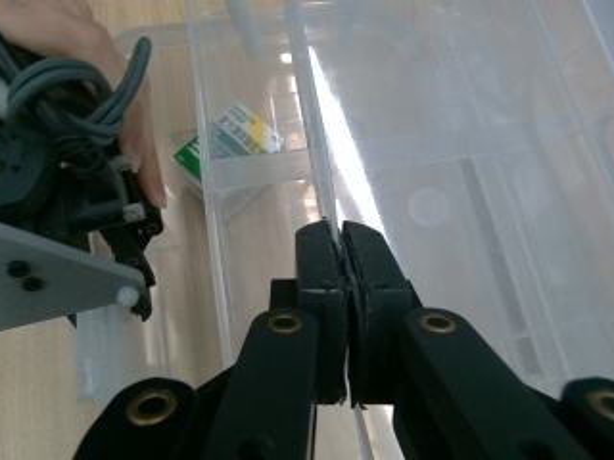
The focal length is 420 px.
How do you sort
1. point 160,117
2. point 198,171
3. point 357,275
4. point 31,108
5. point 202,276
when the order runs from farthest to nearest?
point 160,117 > point 202,276 > point 198,171 > point 31,108 > point 357,275

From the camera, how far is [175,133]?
324mm

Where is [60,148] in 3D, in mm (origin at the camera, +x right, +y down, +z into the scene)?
(-71, -23, 117)

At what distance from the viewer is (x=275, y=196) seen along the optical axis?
0.309m

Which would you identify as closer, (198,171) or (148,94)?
(148,94)

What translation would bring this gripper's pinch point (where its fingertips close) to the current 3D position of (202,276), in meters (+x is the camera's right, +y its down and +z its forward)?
(-0.080, 0.025, 0.179)

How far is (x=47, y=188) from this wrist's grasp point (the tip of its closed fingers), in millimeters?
86

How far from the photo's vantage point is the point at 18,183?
4.50 inches

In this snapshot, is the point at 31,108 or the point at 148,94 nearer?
the point at 31,108

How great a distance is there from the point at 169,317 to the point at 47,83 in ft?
0.650

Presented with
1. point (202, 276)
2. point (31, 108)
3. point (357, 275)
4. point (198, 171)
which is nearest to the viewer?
point (357, 275)

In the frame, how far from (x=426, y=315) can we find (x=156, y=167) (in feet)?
0.441

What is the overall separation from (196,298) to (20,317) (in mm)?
171

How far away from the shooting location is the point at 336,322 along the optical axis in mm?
81

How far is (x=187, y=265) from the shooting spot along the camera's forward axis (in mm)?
293

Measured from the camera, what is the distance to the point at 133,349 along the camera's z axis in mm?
269

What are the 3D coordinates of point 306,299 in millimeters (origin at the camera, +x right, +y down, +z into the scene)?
(0, 13, 80)

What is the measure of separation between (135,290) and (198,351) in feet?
0.551

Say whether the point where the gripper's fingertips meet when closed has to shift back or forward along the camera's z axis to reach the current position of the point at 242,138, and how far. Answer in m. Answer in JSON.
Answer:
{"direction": "forward", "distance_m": 0.164}

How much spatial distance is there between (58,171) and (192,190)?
0.586ft

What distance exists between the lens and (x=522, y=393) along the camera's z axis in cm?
5.7

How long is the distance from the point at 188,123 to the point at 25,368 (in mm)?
206

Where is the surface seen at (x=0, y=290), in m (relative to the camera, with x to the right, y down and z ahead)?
(-0.082, 0.016, 0.108)

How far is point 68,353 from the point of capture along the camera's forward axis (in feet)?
0.888

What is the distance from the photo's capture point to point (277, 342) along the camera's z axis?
0.068m

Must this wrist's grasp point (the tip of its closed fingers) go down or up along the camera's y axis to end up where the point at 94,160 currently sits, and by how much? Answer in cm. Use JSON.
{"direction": "up", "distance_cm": 2.9}

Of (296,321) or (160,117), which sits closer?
(296,321)
